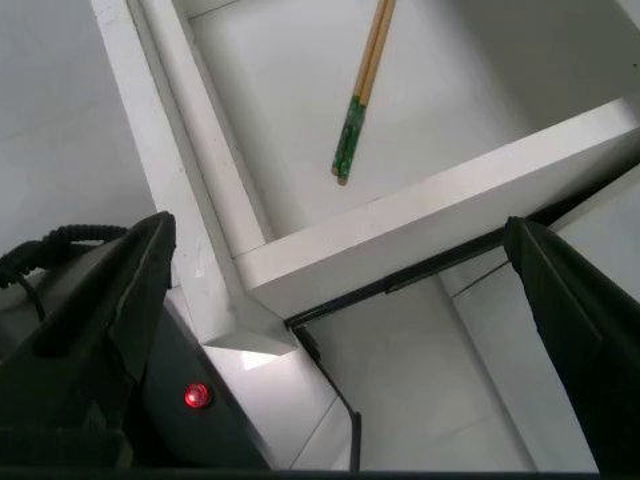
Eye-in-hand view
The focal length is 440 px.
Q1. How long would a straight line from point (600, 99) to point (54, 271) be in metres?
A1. 0.625

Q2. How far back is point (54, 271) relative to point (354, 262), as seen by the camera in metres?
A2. 0.276

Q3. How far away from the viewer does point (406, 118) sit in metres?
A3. 0.386

